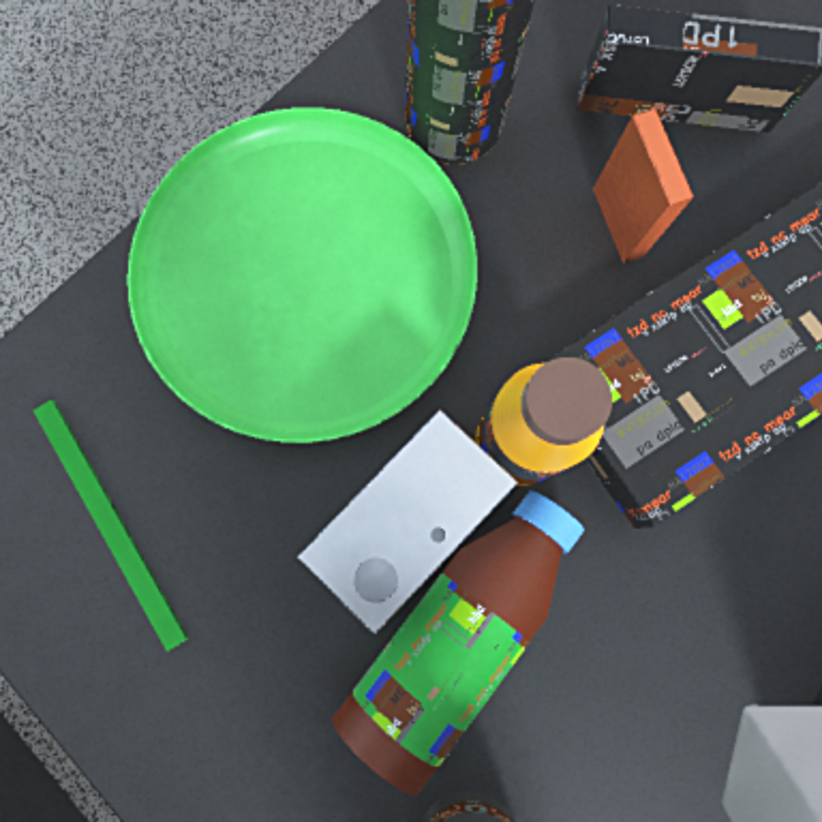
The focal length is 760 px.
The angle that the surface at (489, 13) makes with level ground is 90 degrees.
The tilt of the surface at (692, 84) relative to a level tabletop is 90 degrees.
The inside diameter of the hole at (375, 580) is 17 mm.
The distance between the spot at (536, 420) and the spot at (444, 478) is 53 mm.
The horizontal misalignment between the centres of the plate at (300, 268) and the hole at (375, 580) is 157 mm.
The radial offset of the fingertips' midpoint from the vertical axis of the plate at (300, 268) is 168 mm.
